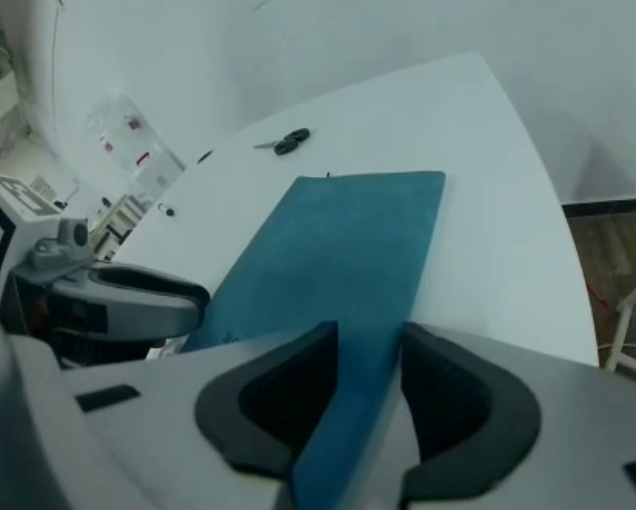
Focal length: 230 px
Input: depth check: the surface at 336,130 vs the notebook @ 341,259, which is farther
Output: The surface at 336,130.
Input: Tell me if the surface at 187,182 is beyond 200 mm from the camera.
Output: Yes.
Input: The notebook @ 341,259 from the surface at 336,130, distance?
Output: 241 mm.
